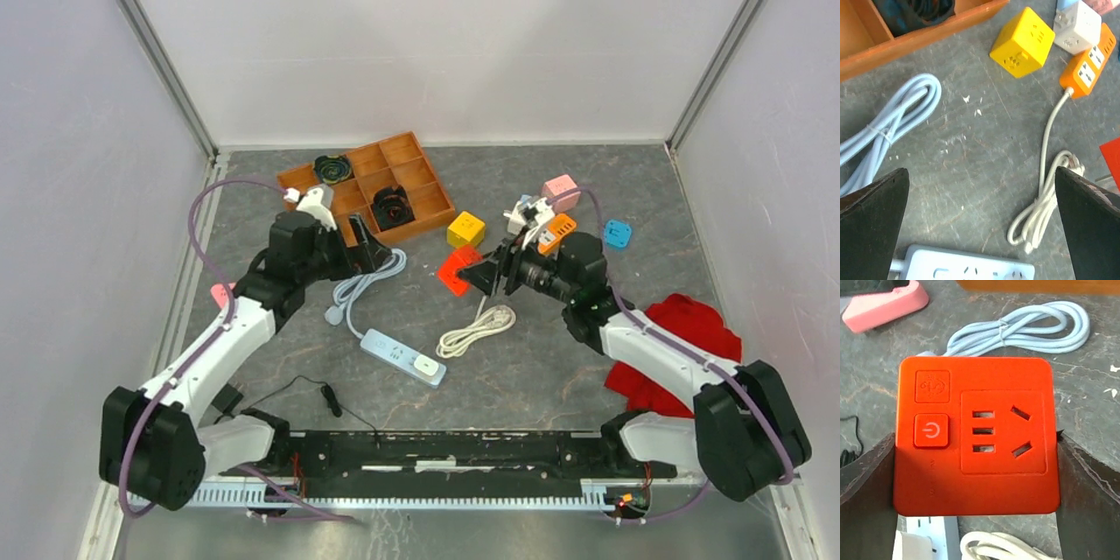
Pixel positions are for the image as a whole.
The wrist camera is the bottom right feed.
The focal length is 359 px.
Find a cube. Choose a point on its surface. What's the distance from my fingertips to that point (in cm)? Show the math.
Where the fingertips would meet: pixel (978, 439), depth ≈ 15.0 cm
Cube: pixel (973, 436), depth ≈ 12.8 cm
Forward = object depth - fingertip depth = 12.8 - 15.0 = -2.2 cm
Right of the fingertips ≈ -0.1 cm
Down from the fingertips ≈ -0.3 cm
Straight-line distance = sqrt(forward^2 + right^2 + down^2) = sqrt((-2.2)^2 + (-0.1)^2 + (-0.3)^2) = 2.2 cm
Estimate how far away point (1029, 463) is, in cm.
12.7
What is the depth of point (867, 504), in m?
0.10
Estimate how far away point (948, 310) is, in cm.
50.1
